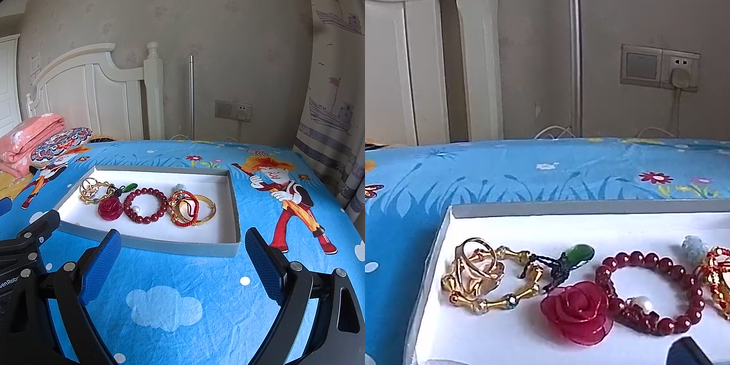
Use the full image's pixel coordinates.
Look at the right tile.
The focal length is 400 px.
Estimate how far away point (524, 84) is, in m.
0.86
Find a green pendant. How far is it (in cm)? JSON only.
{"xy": [579, 255], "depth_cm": 30.6}
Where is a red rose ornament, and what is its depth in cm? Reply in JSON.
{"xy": [576, 313], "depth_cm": 23.3}
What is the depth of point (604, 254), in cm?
30.9
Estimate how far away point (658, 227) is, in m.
0.33
